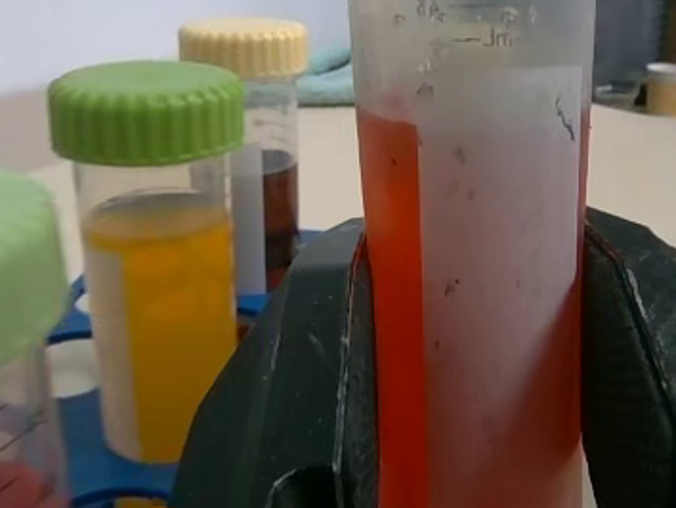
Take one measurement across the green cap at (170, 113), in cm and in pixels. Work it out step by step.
True size ≈ 3.3 cm
Endpoints: (50, 113), (241, 113)
Size in the image = 241 − 50 = 191 px
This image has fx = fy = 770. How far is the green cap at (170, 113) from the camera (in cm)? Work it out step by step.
Distance = focal length × true size ÷ size in the image = 770 × 3.3 ÷ 191 = 13.3 cm
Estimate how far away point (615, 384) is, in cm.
7.3
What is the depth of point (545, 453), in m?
0.084
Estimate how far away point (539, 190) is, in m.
0.077
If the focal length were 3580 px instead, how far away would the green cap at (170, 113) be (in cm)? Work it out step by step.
Distance = focal length × true size ÷ size in the image = 3580 × 3.3 ÷ 191 = 61.9 cm
